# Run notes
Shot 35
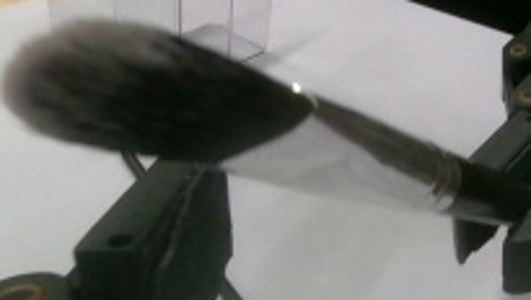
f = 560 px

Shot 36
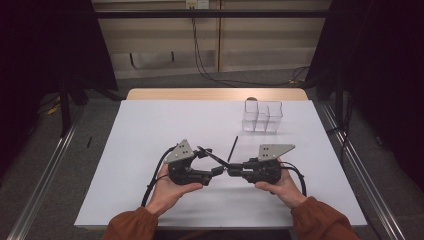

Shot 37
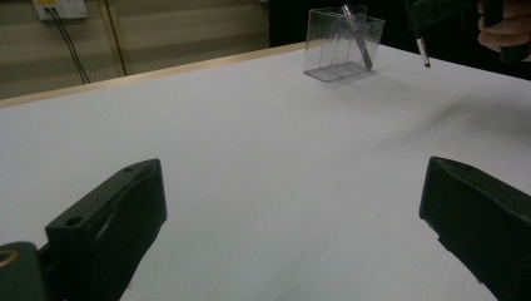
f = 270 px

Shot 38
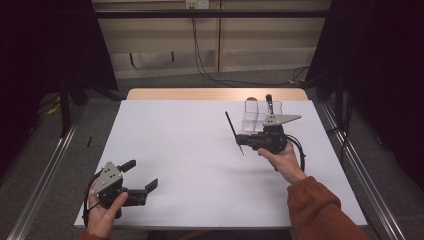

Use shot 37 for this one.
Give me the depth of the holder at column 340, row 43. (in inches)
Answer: The holder at column 340, row 43 sits about 16.4 inches away.
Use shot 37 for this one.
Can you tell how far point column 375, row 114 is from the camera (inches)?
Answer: 14.3 inches.
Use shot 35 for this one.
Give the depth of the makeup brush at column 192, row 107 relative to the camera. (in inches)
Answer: I'd estimate 2.0 inches.
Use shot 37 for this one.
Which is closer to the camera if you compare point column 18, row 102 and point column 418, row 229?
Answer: The nearer one is point column 418, row 229.
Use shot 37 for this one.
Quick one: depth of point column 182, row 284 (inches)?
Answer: 6.6 inches or so.
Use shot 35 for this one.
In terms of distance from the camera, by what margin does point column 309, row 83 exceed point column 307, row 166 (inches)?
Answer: Point column 309, row 83 is farther by 12.0 inches.
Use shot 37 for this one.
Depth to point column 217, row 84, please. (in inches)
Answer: I'd estimate 16.4 inches.
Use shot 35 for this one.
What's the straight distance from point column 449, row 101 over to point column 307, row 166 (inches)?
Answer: 13.0 inches
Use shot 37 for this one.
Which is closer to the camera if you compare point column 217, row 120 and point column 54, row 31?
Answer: The nearer one is point column 217, row 120.
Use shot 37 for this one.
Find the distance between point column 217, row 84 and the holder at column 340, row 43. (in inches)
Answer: Straight line: 7.9 inches.
